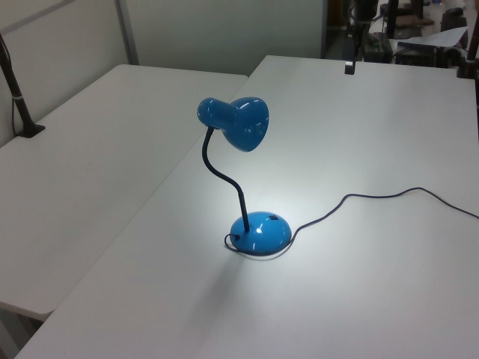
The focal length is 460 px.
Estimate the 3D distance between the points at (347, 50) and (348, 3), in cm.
9.5
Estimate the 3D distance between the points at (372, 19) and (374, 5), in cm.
2.8
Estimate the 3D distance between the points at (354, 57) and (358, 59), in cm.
10.4
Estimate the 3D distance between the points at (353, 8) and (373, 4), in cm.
4.0
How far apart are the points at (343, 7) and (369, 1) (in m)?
0.057
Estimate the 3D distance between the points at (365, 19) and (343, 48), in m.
0.071
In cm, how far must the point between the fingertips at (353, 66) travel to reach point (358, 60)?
3.5
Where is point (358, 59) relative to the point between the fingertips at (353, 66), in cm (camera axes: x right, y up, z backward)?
1.7, 2.3, -2.0
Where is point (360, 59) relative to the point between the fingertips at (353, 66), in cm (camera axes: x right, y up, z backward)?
2.1, 2.2, -1.8
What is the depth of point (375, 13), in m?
0.965
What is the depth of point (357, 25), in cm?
96.6
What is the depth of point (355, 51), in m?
1.001
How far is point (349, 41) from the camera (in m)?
0.963
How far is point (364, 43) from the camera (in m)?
1.056
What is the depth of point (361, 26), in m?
0.993
